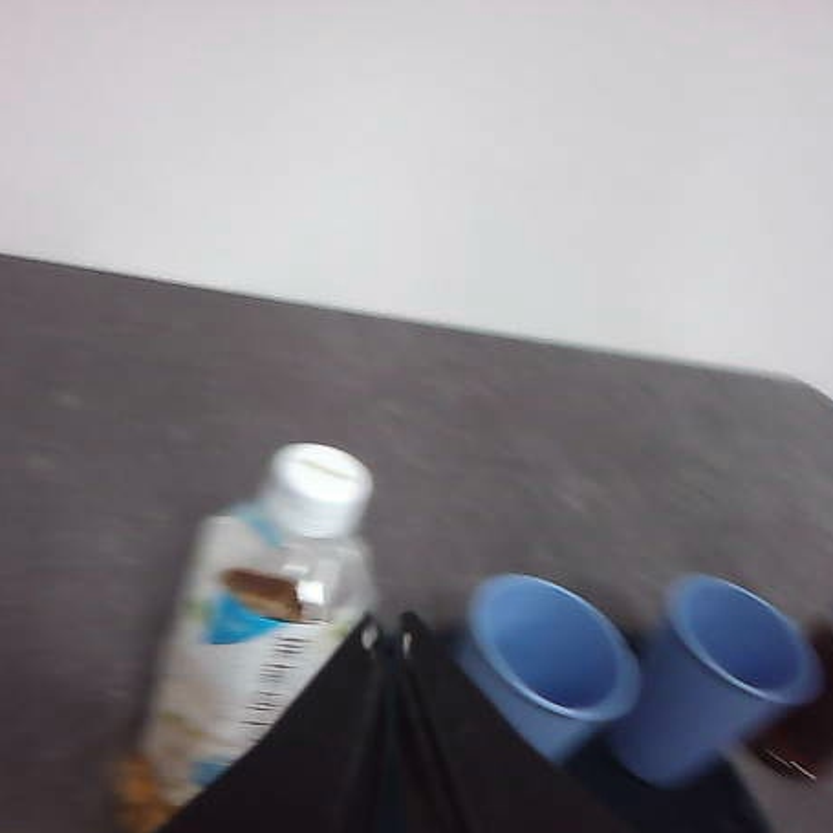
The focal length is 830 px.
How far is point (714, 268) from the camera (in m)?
0.962
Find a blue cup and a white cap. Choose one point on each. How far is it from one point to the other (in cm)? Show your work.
Blue cup: at (700, 672), depth ≈ 43.9 cm
White cap: at (317, 486), depth ≈ 27.2 cm
Difference in the image plane ≈ 21.5 cm
Depth difference = 43.9 - 27.2 = 16.7 cm
Total distance = √(difference in the image plane² + depth difference²) = √(21.5² + 16.7²) = 27.2 cm
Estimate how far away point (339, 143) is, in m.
0.731
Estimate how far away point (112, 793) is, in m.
0.387
